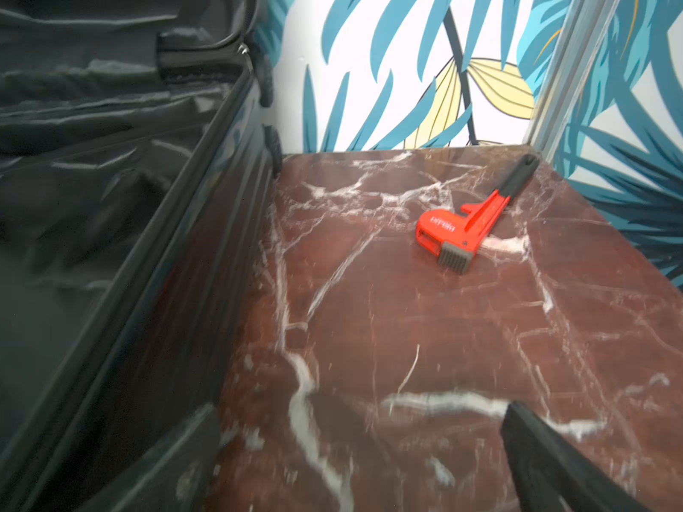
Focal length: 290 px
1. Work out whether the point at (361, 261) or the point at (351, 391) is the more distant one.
the point at (361, 261)
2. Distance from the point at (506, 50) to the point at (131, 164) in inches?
~19 inches
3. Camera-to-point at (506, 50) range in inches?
~15 inches
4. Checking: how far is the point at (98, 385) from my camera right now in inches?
~3 inches
